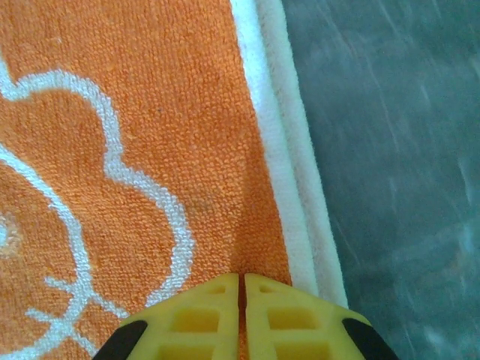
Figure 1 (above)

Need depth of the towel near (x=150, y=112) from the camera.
9.1 cm
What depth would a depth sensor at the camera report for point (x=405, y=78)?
7.7 cm
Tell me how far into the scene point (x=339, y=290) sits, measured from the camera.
8.4 cm
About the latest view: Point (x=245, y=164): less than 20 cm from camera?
yes
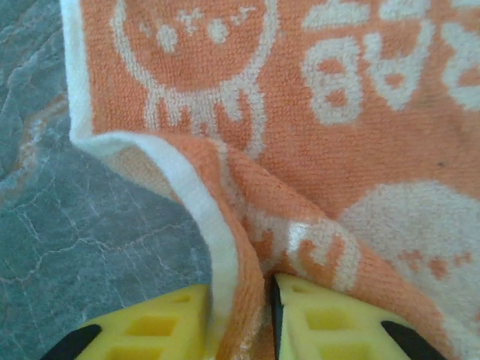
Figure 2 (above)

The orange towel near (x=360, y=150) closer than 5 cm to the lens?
no
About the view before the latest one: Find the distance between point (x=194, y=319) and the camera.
7.2 cm
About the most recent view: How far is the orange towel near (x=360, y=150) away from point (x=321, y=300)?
4.4 cm
